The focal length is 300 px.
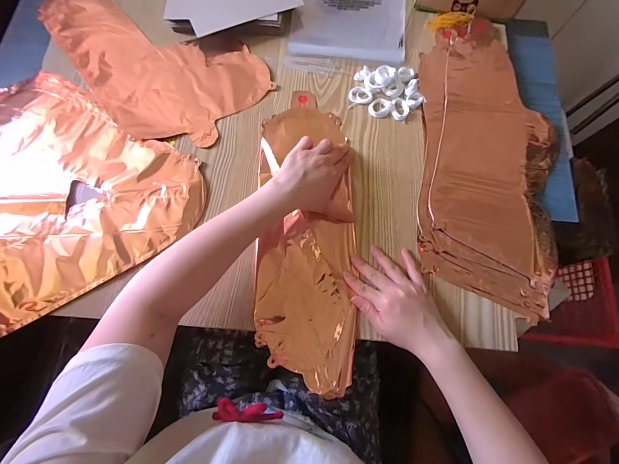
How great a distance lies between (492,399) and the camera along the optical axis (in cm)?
33.9

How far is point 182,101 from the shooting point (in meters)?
0.500

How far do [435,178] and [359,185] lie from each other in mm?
117

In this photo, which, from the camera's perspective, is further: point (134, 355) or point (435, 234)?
point (435, 234)

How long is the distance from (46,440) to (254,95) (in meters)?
0.483

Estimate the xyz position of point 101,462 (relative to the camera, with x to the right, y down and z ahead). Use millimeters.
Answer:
(-149, 166, 216)

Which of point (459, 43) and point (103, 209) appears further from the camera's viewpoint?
point (459, 43)

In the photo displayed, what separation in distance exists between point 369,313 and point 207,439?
22.4cm

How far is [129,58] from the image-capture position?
52.8 cm

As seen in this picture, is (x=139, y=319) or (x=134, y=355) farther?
(x=139, y=319)

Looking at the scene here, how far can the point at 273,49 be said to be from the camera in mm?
530

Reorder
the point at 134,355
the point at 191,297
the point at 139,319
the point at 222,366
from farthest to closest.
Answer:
the point at 222,366 > the point at 191,297 > the point at 139,319 > the point at 134,355

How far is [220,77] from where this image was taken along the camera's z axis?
51.7cm

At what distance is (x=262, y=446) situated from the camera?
26.2cm

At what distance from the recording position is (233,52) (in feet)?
1.747

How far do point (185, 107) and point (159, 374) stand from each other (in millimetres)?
406

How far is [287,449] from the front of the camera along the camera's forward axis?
272 millimetres

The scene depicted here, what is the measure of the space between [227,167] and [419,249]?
0.315 meters

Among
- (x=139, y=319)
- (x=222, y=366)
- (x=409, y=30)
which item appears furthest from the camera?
(x=409, y=30)

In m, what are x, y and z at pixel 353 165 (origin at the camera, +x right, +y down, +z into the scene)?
(0.068, -0.104, 0.467)

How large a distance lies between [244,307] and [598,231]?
0.790 m

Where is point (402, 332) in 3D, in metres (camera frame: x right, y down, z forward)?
(0.112, 0.121, 0.363)

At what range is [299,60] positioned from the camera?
0.525 metres
